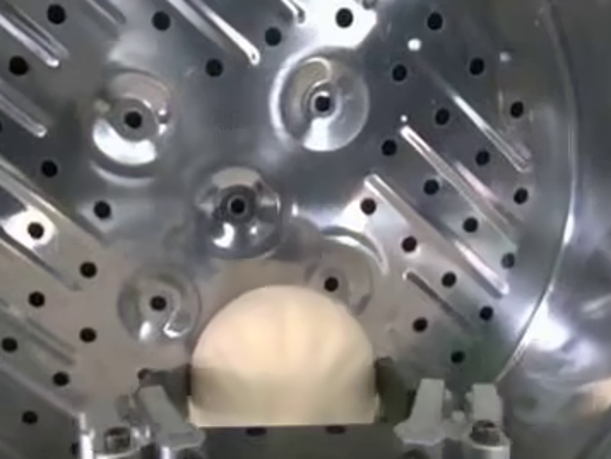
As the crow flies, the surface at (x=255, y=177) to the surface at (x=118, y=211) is 2.0 inches.
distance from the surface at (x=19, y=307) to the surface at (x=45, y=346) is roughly 1.1 inches
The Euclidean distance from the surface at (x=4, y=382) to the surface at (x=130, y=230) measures 3.8 inches.
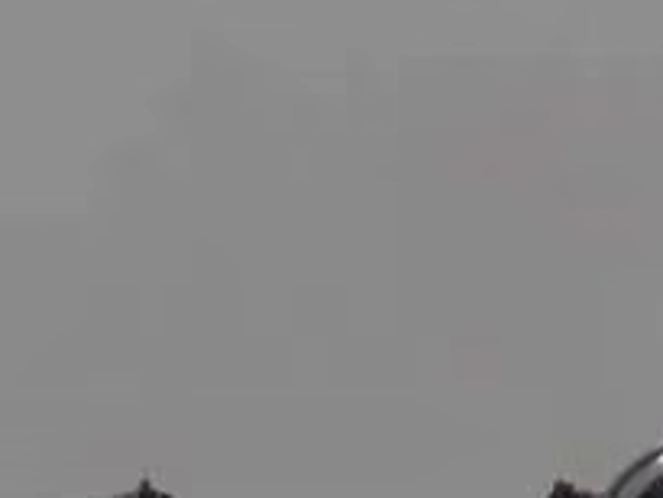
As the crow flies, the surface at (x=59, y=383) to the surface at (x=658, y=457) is 14.3 inches.
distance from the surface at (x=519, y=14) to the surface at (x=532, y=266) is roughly 6.6 inches
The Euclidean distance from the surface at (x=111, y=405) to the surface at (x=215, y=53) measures 9.2 inches.
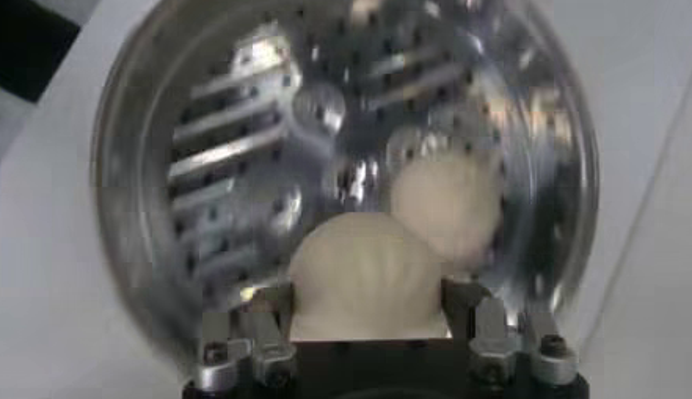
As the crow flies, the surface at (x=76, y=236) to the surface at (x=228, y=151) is 9.2 inches.
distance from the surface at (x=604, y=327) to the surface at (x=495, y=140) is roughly 12.0 inches
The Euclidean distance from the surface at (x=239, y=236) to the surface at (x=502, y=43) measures 8.5 inches.
